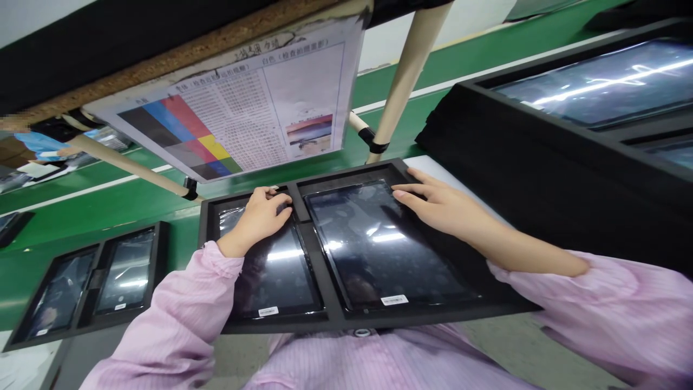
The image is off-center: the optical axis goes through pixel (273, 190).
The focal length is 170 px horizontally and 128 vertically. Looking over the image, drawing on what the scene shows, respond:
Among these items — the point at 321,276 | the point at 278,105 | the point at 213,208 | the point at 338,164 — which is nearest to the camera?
the point at 278,105

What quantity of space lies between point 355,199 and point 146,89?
0.362 meters

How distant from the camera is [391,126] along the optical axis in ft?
0.963

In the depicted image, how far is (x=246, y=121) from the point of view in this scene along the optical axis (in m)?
0.237

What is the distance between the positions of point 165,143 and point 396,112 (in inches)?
14.24

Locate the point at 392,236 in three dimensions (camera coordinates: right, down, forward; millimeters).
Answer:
(190, 97, 269)

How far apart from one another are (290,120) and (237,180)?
46.9 centimetres

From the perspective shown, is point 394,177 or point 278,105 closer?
point 278,105

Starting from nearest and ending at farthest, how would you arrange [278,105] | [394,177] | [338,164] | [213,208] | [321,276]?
[278,105], [321,276], [394,177], [213,208], [338,164]

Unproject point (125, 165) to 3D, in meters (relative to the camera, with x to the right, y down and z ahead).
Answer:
(-0.281, -0.063, 0.321)

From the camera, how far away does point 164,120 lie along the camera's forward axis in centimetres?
21.4

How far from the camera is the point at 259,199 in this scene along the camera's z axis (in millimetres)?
309

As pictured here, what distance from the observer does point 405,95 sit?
0.237 m

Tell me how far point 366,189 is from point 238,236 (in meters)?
0.259

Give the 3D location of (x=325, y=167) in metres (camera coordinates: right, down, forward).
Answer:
(0.188, -0.108, 0.599)

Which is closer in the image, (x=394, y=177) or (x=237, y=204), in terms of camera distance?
(x=394, y=177)

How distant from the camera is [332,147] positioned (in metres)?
0.320

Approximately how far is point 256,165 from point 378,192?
24.2 centimetres

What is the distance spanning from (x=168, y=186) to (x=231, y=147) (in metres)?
0.225

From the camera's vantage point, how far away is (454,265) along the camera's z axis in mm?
232

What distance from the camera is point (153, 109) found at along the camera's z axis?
7.90 inches

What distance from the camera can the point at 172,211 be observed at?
23.82 inches

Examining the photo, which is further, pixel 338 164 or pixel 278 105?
pixel 338 164
